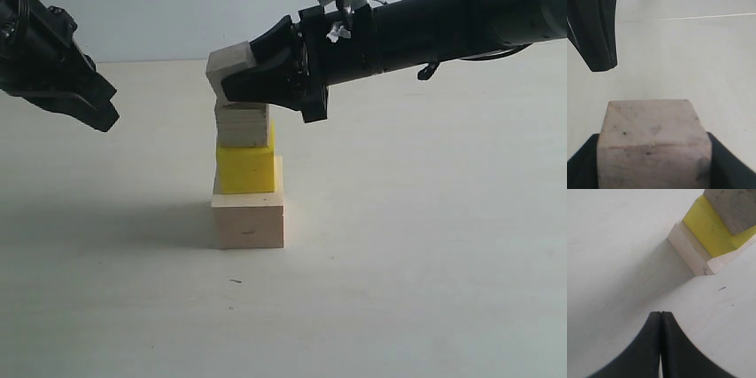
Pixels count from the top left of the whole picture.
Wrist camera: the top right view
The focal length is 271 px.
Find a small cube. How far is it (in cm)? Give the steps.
Pixel: (654, 163)
Edges: (596, 160), (711, 160)
Apparent size = 711 - 596 = 115 px
Actual size ≈ 3.8 cm
Depth = focal length * actual size / apparent size = 271 * 3.8 / 115 = 9.0 cm
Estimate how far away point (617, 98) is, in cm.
48.9
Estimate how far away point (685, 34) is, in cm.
69.4
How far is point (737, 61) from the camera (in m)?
0.57
